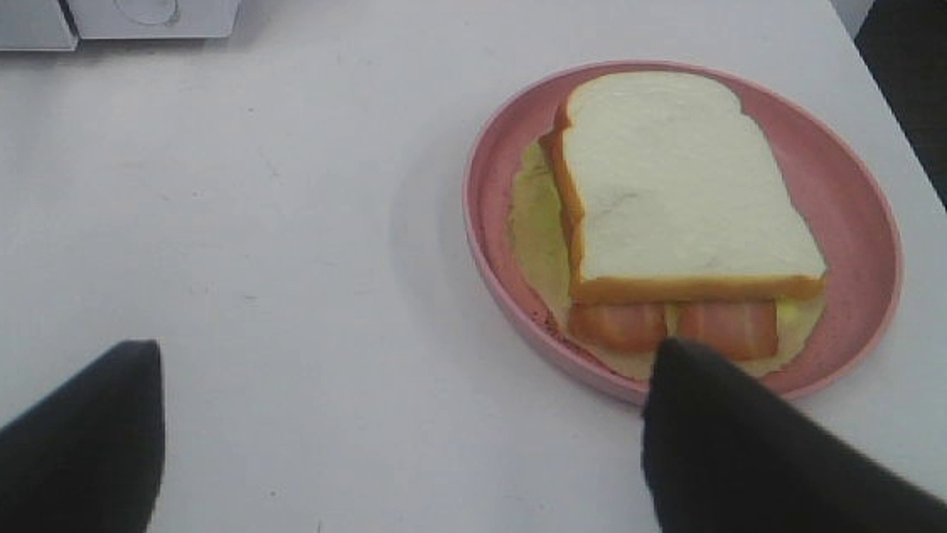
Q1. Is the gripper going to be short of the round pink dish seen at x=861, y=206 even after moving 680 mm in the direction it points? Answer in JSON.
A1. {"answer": false}

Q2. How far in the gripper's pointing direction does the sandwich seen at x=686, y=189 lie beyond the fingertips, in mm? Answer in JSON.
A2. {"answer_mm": 263}

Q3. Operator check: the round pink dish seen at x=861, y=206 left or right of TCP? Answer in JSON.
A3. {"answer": "right"}

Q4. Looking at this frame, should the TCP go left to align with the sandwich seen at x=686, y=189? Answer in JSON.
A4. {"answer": false}

